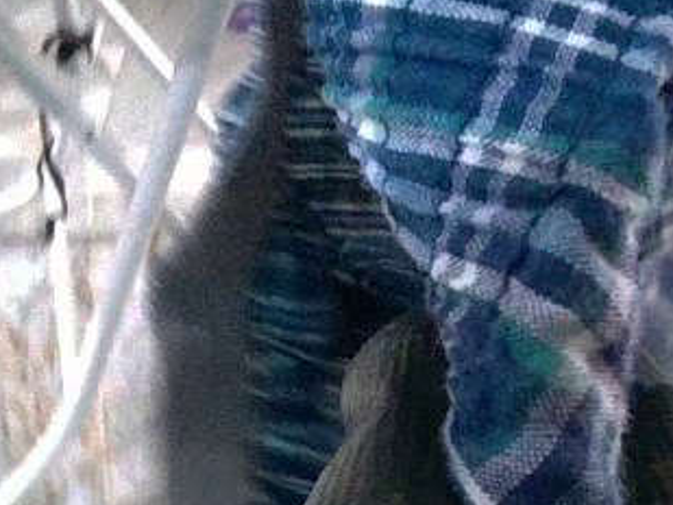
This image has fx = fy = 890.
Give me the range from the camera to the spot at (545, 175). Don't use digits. seven centimetres
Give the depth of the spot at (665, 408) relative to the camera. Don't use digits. seven centimetres
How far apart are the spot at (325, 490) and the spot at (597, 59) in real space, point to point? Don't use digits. four centimetres
